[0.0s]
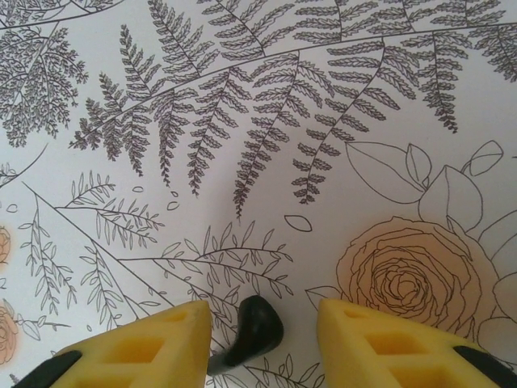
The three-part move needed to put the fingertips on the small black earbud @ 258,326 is 0.002 meters left, 0.003 meters down and 0.002 meters back.
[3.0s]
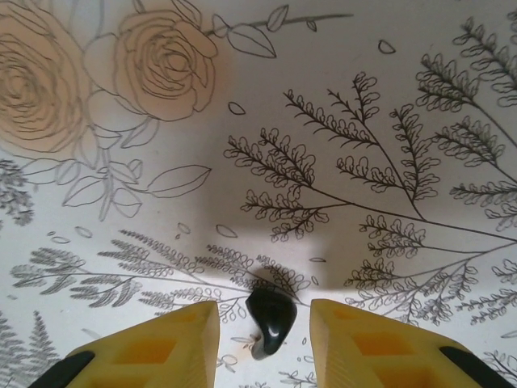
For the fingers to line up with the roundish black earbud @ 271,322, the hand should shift 0.002 meters right.
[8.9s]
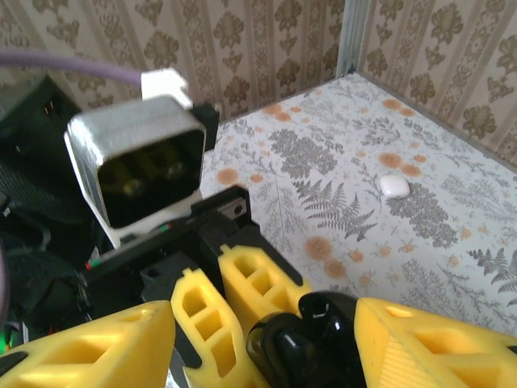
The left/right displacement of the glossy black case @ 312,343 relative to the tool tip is 0.016 meters right.
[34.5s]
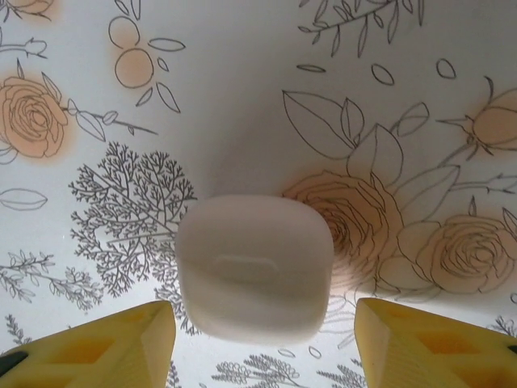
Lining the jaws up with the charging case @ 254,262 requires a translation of 0.003 meters left and 0.018 meters up.
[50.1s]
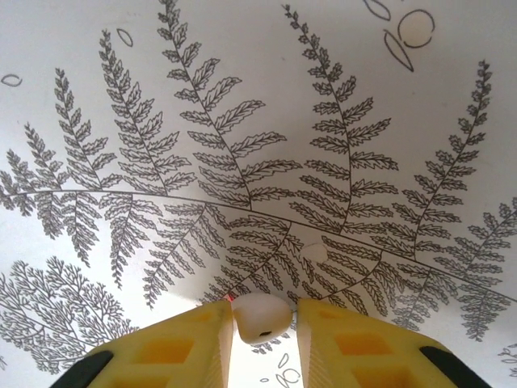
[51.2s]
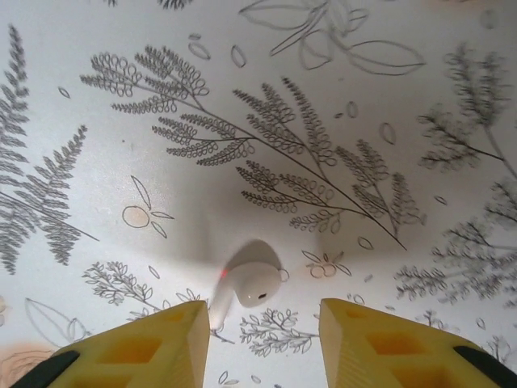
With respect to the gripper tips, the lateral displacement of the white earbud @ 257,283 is 0.002 meters left.
